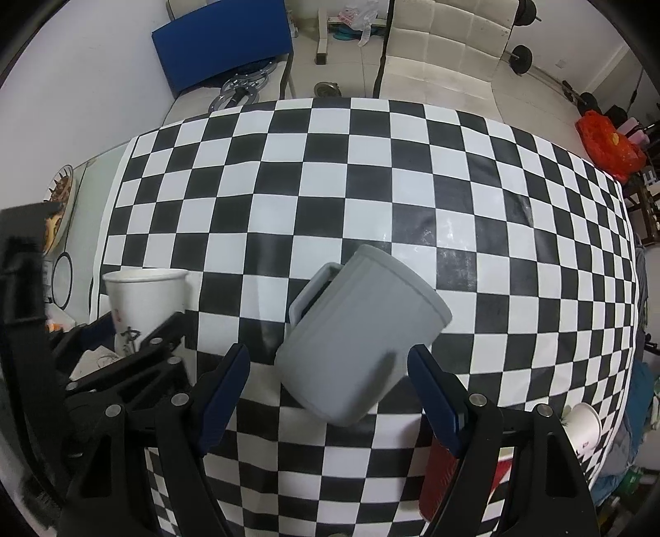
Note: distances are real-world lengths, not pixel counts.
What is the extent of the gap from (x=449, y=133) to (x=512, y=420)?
0.953 ft

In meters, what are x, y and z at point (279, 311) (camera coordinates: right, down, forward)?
(-0.043, 0.027, 0.223)

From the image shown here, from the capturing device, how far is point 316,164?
237 mm

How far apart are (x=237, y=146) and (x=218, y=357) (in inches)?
8.91

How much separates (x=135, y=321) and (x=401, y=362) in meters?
0.18

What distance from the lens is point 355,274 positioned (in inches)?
6.02

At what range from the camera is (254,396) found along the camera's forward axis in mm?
215

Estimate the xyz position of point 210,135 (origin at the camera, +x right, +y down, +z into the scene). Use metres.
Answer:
(-0.143, -0.177, 0.250)

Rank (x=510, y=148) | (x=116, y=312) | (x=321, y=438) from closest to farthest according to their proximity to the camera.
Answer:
1. (x=116, y=312)
2. (x=321, y=438)
3. (x=510, y=148)

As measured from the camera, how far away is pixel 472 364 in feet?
0.69

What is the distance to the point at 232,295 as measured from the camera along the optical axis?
0.23 meters

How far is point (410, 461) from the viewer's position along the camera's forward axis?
0.20 meters

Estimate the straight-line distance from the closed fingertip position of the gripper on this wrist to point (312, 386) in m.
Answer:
0.03

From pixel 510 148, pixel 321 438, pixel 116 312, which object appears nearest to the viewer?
pixel 116 312

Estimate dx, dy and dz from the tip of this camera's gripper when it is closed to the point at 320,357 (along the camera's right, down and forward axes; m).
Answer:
(-0.006, 0.008, 0.015)

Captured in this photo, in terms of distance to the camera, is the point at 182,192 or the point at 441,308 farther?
the point at 182,192

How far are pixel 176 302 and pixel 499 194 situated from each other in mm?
329

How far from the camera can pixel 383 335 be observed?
14.1 centimetres

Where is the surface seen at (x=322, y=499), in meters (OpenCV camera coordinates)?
(-0.006, 0.234, 0.199)

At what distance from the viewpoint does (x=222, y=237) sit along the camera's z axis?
0.23m

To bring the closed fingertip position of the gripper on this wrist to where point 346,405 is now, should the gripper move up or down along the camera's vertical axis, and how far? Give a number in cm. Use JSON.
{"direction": "down", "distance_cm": 3.9}

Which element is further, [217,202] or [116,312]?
[217,202]

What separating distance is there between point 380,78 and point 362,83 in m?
0.65

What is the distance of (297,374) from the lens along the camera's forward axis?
0.476 ft

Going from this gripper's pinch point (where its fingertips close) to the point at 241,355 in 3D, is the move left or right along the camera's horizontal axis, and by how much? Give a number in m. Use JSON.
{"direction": "left", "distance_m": 0.039}

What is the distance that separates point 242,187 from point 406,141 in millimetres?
180

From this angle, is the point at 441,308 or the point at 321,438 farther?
the point at 321,438
